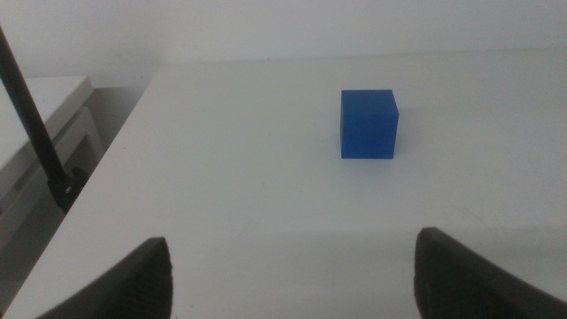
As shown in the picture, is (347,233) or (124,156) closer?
(347,233)

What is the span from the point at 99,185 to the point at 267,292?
197 millimetres

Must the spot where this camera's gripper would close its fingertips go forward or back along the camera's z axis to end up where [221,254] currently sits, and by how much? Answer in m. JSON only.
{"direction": "forward", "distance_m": 0.169}

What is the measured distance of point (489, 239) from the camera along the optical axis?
0.954 ft

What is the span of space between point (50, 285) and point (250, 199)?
0.154 metres

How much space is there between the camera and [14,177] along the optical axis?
1.317 ft

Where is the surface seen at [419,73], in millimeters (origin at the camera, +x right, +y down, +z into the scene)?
(183, -115, 540)

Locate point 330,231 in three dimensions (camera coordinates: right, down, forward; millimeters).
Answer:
(35, 54, 303)

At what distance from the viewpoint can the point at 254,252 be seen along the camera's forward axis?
28.9cm

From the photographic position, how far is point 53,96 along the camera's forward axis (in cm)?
53.5

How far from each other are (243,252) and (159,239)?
181 mm

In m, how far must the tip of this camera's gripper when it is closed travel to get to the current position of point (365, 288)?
0.158

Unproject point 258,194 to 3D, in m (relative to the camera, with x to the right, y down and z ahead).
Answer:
(-0.021, 0.030, 0.343)

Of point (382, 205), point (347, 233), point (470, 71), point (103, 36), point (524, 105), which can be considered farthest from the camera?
point (103, 36)

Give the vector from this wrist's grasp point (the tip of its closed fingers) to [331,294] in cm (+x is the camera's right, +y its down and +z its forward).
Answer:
(2.7, 5.5, 13.8)

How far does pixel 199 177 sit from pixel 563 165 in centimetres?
32.6

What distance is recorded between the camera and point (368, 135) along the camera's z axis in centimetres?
36.3

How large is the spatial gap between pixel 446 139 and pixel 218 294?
271 mm

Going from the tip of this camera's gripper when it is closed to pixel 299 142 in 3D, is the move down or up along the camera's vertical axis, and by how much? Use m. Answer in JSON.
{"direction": "up", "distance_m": 0.049}

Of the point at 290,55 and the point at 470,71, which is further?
the point at 290,55

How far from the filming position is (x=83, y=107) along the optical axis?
22.93 inches

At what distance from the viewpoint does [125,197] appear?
0.349 meters

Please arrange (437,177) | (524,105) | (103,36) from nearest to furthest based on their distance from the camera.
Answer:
(437,177)
(524,105)
(103,36)

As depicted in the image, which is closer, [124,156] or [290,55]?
[124,156]

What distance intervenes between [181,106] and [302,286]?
303 mm

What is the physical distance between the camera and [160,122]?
45.7cm

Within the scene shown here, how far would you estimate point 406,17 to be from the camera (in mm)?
567
